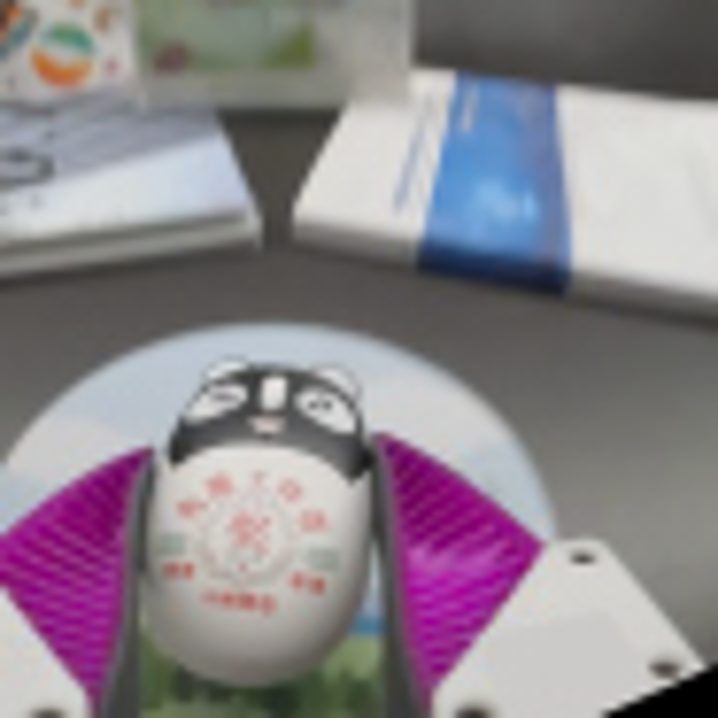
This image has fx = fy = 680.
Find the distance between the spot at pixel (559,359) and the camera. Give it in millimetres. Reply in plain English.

In camera coordinates, the spot at pixel (559,359) has a depth of 331 mm.

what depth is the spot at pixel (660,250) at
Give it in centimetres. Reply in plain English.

The distance between the lens and the spot at pixel (660,250) is 36.1 cm.

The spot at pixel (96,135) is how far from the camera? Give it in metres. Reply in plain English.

In camera coordinates, the spot at pixel (96,135) has a depth of 0.427 m.

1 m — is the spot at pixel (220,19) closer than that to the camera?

Yes.

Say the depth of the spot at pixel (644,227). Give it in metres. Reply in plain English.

From the lens, the spot at pixel (644,227) is about 0.376 m away.

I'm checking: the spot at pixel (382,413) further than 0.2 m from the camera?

Yes.

